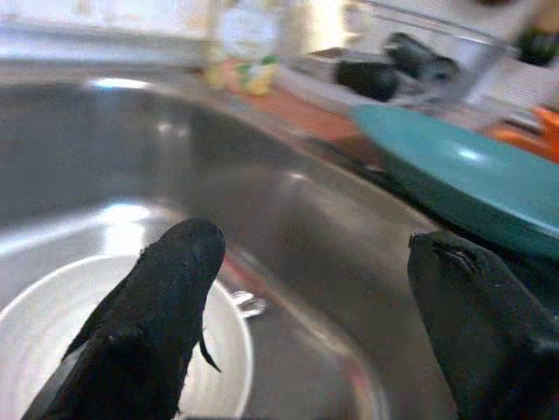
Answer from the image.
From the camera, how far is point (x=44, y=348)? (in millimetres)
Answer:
249 millimeters.
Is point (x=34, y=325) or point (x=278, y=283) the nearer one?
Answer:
Point (x=34, y=325).
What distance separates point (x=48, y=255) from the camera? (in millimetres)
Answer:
317 millimeters.
